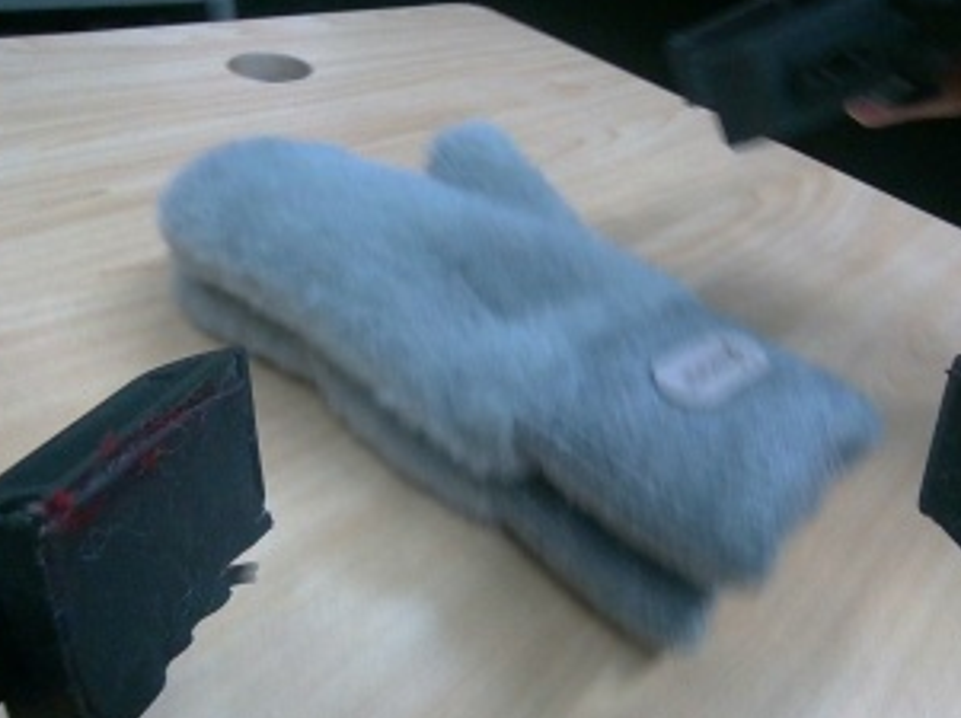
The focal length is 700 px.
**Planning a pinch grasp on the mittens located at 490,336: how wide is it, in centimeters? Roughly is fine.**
Approximately 9 cm.

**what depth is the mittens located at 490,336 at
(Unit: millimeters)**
Approximately 197 mm.

